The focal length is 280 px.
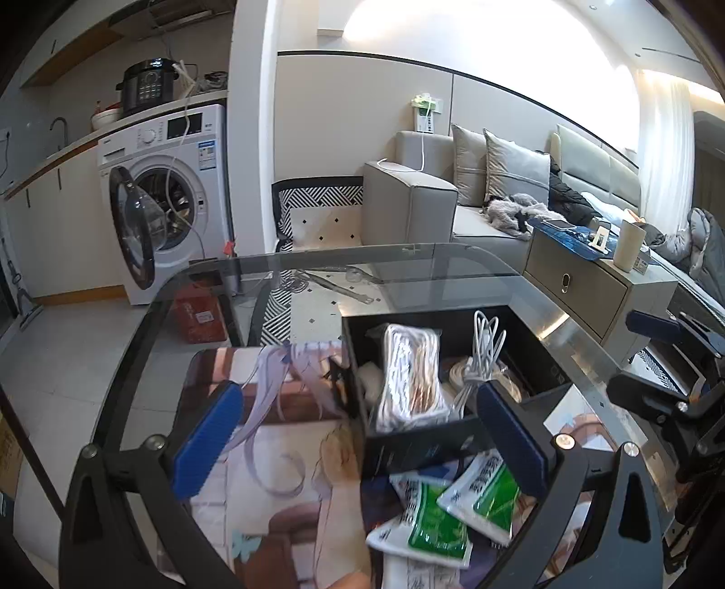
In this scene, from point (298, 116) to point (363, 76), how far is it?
437 millimetres

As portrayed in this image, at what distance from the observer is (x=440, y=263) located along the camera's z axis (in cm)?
57.7

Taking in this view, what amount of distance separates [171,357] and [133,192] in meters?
0.680

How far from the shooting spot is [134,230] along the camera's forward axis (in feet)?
2.709

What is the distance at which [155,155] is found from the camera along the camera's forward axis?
0.735 metres

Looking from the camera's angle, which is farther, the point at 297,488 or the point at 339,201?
the point at 339,201

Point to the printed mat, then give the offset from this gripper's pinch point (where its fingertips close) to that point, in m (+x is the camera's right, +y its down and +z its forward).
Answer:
(272, 453), offset (-0.074, 0.093, 0.069)

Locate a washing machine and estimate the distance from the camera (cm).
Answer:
[177, 200], 88.6 cm

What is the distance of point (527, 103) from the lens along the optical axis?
1338 millimetres

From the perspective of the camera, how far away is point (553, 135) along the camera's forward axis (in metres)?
1.445

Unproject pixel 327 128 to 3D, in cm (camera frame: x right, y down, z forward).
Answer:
(-18.8, -96.2, 133.2)

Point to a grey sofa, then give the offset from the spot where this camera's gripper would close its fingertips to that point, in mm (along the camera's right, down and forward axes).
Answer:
(453, 204), offset (330, -379, 779)

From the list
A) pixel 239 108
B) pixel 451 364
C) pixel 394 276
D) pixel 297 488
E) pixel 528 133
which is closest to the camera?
pixel 297 488

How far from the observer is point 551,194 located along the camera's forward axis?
1.345 meters

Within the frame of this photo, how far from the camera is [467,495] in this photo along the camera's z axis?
156 millimetres

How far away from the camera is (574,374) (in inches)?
10.93

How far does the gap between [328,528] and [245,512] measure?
0.210 feet

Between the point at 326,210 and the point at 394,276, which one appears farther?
the point at 326,210

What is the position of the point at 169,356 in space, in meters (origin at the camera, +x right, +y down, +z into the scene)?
(-0.235, 0.068, 0.278)

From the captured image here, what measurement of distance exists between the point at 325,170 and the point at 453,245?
1143mm
